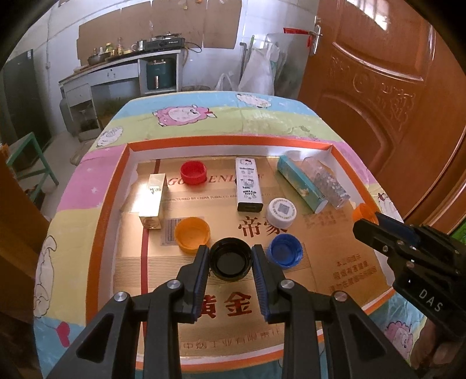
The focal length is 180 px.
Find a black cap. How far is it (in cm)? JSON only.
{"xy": [230, 259], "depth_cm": 12.2}
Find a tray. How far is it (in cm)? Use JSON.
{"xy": [116, 180], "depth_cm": 16.0}
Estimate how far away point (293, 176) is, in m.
0.20
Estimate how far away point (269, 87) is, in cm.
111.1
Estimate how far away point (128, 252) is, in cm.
13.7
